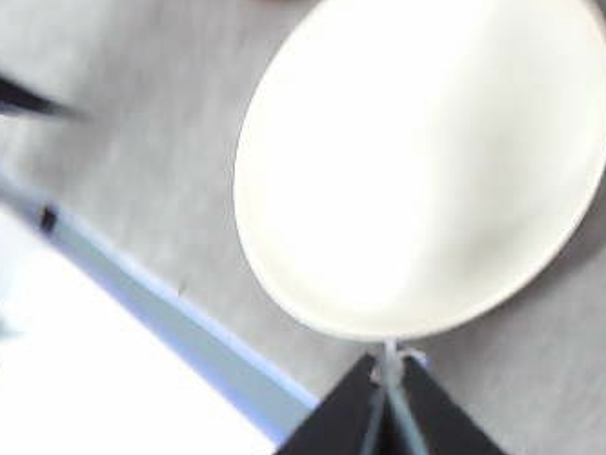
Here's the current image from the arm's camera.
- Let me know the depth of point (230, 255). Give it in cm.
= 45.6
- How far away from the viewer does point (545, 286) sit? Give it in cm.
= 34.5
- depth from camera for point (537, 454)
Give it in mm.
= 326
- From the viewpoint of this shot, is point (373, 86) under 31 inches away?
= Yes
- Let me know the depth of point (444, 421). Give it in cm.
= 10.3
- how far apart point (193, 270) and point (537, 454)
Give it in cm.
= 22.1
